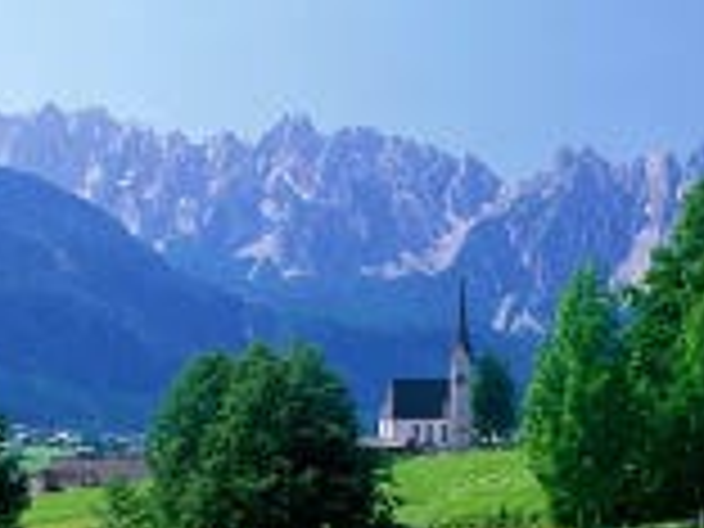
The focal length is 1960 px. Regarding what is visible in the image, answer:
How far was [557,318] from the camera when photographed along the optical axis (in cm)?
7228

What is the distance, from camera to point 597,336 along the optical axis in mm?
71526

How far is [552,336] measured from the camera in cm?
7476

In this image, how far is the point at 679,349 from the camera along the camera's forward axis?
73011mm
